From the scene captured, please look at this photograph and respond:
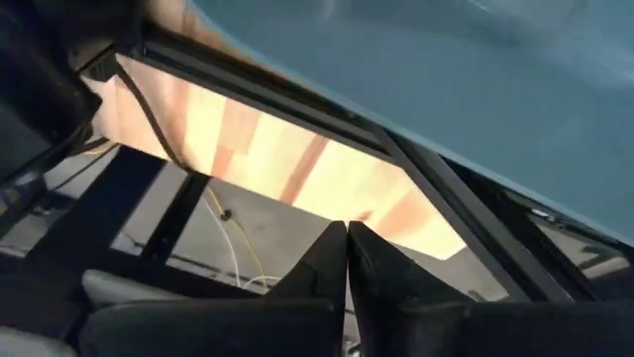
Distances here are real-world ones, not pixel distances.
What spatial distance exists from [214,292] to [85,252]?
18.8 centimetres

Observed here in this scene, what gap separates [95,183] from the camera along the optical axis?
50.6 cm

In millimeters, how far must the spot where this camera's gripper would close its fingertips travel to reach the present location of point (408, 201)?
216

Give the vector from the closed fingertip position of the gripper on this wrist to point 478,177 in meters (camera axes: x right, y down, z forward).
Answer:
(0.057, -0.021, 0.025)

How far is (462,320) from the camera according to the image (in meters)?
0.039

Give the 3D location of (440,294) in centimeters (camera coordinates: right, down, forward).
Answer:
(2.3, 2.1, 6.0)

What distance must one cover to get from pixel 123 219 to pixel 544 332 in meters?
0.568

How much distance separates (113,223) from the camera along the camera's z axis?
0.487 m

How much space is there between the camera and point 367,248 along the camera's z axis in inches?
3.22

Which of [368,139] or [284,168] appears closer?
[368,139]

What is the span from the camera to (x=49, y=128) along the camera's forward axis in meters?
0.109

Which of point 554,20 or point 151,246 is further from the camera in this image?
point 151,246

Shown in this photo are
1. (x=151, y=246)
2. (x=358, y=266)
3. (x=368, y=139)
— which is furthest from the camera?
(x=151, y=246)

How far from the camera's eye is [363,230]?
0.311 ft

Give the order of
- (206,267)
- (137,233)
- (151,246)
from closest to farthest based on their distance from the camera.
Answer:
(151,246) < (137,233) < (206,267)

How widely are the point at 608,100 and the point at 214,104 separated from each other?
0.867 ft

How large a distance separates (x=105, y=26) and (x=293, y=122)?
4.76 inches

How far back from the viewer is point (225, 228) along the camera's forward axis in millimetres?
1883

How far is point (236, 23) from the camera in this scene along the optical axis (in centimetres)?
9.7

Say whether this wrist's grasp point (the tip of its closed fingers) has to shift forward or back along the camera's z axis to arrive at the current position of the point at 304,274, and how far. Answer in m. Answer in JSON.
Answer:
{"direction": "back", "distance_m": 0.042}

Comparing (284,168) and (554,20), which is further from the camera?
(284,168)

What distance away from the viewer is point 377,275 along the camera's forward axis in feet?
0.226

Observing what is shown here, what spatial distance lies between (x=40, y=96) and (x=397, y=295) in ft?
0.424

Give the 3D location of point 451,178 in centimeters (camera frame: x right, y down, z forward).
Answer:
(5.6, -0.2, 13.5)

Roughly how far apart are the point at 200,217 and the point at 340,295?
6.235 ft

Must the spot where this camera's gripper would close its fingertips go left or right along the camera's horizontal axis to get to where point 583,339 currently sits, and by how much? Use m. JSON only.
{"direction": "right", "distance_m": 0.020}

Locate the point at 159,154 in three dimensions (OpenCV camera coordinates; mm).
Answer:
(-152, -26, 305)
